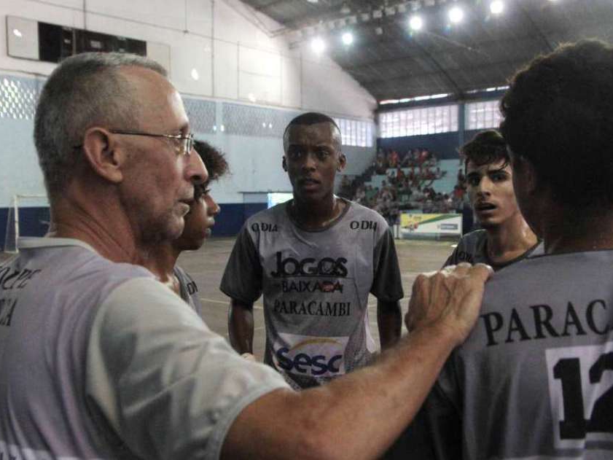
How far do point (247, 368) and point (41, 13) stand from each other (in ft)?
68.5

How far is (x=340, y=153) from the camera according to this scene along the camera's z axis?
138 inches

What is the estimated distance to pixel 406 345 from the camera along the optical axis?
1155mm

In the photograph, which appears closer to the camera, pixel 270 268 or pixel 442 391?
pixel 442 391

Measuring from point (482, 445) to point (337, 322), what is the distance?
1.84m

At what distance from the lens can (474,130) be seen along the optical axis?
27.1m

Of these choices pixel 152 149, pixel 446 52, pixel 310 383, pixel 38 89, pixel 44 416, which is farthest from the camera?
pixel 446 52

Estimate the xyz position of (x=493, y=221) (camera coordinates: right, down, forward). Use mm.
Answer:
(929, -40, 2910)

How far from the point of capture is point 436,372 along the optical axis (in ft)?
3.65

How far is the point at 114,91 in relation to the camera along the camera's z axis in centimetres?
136

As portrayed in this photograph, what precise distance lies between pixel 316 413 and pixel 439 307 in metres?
0.43

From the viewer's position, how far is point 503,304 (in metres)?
1.25

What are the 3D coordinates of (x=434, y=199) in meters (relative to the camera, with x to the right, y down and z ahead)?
(5.50, -1.32, 25.35)

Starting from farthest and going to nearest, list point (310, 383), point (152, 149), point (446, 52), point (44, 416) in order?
1. point (446, 52)
2. point (310, 383)
3. point (152, 149)
4. point (44, 416)

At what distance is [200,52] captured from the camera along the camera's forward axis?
2291 cm

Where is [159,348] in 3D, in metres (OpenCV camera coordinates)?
(-0.25, 0.20, 1.01)

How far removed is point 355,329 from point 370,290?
26cm

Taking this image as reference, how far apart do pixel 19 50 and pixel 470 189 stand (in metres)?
19.1

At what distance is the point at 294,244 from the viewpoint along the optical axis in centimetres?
320

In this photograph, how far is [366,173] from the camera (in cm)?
3063

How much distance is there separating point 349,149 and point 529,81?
28.9 metres

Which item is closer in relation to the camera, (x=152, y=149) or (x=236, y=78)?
(x=152, y=149)

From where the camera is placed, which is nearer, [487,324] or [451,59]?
[487,324]
